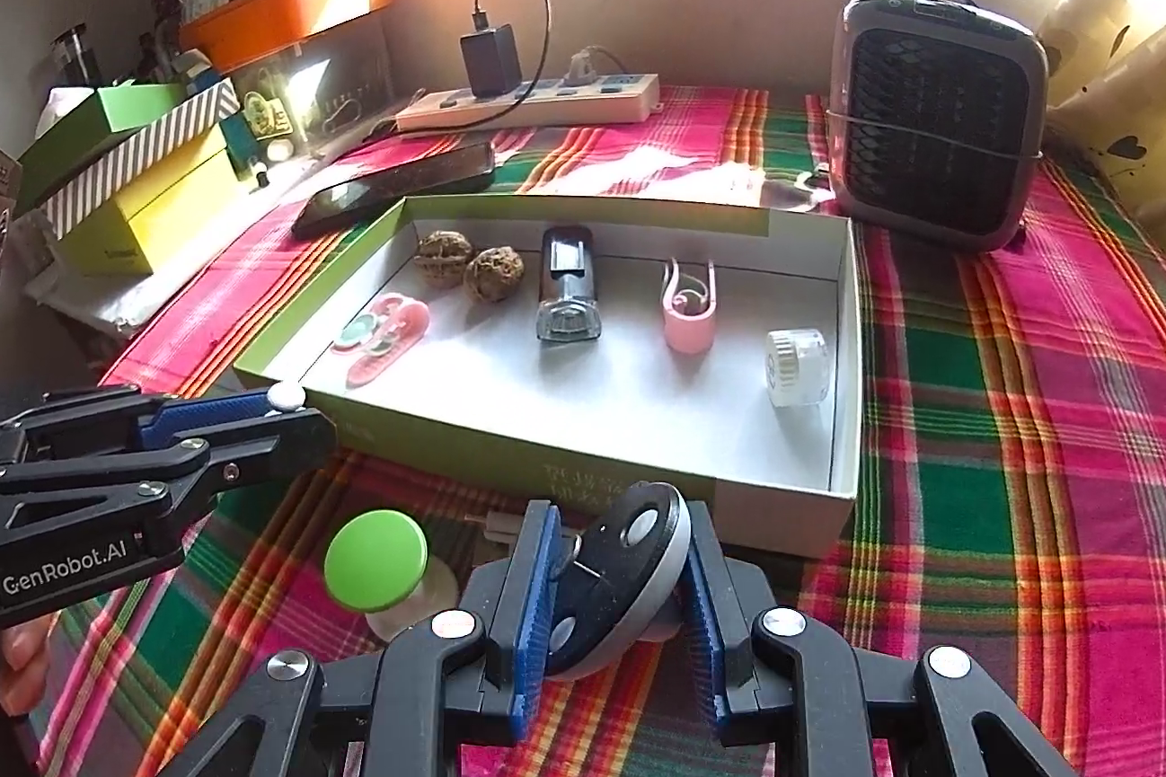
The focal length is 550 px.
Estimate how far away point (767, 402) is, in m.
0.199
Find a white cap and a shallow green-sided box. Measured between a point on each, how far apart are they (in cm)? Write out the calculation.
White cap: at (797, 366), depth ≈ 17.8 cm
Shallow green-sided box: at (481, 446), depth ≈ 16.4 cm
Offset in the image plane ≈ 10.5 cm
Depth offset = 17.8 − 16.4 = 1.4 cm
Distance = √(offset in the image plane² + depth offset²) = √(10.5² + 1.4²) = 10.6 cm
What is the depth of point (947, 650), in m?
0.065
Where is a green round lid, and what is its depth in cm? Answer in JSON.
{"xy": [375, 560], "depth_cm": 13.9}
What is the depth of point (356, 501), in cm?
19.0
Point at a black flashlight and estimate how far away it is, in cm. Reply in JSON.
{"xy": [568, 289], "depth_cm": 22.8}
